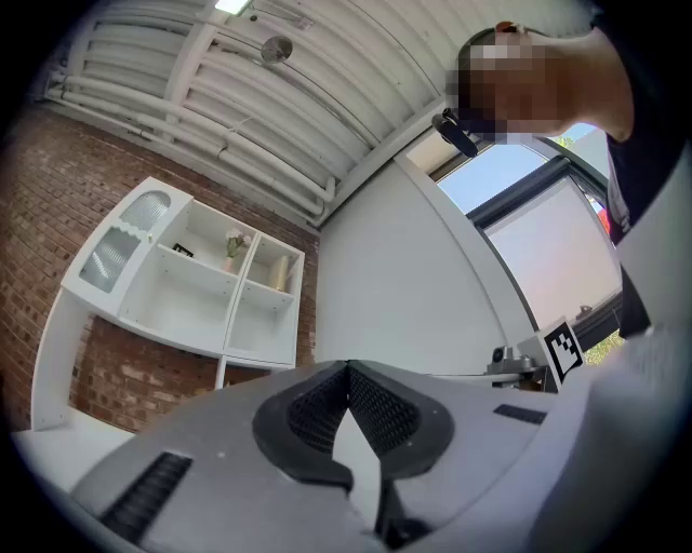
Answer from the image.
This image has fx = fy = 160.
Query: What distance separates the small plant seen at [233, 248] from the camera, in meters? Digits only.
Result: 0.749
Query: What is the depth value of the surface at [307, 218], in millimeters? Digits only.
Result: 1555
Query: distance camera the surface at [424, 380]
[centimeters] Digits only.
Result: 7.1
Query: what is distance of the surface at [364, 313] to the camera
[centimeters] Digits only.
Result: 91.5
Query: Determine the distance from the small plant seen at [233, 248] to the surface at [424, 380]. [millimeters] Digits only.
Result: 950
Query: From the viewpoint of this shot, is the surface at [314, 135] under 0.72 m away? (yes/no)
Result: No.
